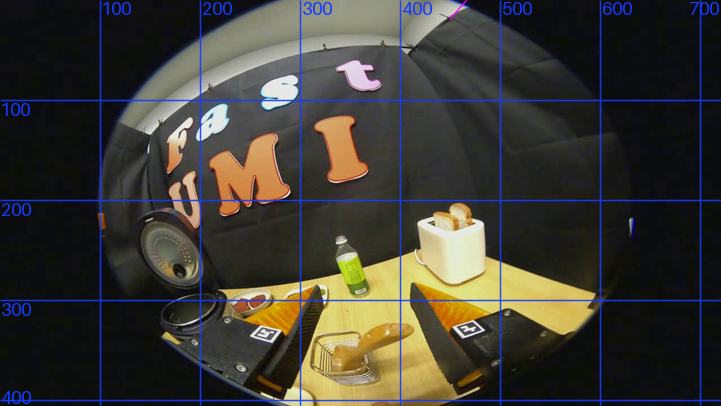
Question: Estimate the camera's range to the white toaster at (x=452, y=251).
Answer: 0.356 m

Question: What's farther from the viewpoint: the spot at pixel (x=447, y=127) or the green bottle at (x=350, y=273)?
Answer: The spot at pixel (x=447, y=127)

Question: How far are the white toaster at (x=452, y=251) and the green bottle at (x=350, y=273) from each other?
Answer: 0.265 m

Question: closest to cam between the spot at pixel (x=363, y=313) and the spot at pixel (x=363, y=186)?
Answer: The spot at pixel (x=363, y=313)

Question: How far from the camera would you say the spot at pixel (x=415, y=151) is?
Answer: 0.713 m

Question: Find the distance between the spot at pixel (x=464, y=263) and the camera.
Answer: 0.352 m

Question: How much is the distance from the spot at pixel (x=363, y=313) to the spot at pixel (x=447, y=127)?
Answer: 0.907 m

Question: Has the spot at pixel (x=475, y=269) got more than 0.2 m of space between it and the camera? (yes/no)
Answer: Yes

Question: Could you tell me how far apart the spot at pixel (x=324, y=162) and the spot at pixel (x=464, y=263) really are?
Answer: 0.606 m

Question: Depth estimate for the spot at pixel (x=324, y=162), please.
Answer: 0.670 m

